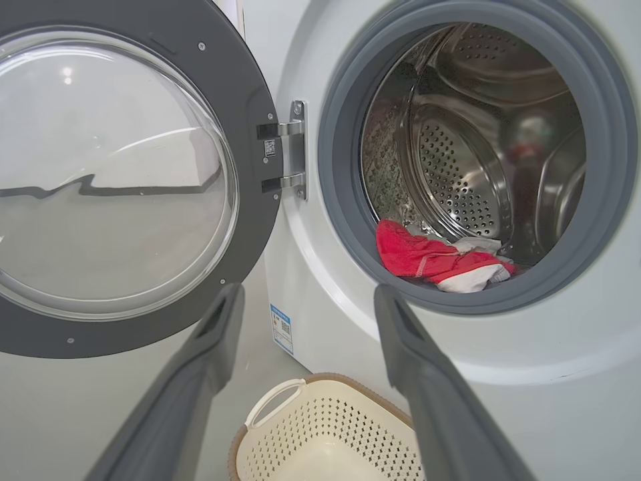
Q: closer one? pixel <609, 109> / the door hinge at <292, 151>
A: pixel <609, 109>
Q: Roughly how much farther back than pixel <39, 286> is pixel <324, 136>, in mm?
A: 132mm
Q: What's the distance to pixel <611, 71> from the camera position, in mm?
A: 247mm
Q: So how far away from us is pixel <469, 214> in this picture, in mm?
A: 742mm
